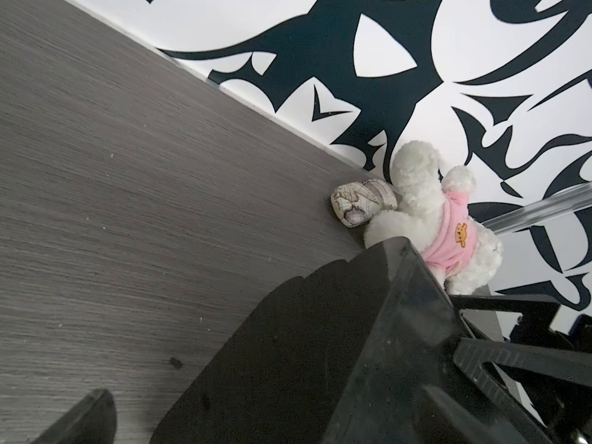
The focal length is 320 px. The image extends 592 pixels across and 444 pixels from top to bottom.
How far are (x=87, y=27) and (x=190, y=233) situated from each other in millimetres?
262

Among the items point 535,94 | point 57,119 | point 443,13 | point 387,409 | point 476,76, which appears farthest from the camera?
point 535,94

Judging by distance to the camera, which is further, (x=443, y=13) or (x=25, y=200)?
(x=443, y=13)

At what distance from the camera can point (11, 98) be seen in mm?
262

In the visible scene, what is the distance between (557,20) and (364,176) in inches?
12.52

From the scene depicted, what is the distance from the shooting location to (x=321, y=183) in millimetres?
533

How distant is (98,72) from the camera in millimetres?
335

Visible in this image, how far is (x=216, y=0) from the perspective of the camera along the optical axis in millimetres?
383

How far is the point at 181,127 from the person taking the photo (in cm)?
38.3

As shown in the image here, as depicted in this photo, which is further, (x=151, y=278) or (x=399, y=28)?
(x=399, y=28)

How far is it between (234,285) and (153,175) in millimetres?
145

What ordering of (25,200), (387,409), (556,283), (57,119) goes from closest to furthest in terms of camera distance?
(387,409) < (25,200) < (57,119) < (556,283)

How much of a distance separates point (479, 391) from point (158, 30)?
0.48m

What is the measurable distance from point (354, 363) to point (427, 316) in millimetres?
72

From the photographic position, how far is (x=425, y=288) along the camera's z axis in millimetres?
217

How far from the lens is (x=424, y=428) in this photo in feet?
0.29

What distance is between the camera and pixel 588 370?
0.18 metres

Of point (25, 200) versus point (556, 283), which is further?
point (556, 283)

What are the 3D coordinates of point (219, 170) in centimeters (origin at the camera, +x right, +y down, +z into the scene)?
(-9.9, -6.1, 39.7)

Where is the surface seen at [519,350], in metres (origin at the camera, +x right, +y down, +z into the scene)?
(0.127, 0.070, 0.198)

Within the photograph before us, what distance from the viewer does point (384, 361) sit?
168 mm

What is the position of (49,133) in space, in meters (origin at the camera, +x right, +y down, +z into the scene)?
(-0.233, -0.078, 0.272)

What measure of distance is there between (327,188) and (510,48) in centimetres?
31.0
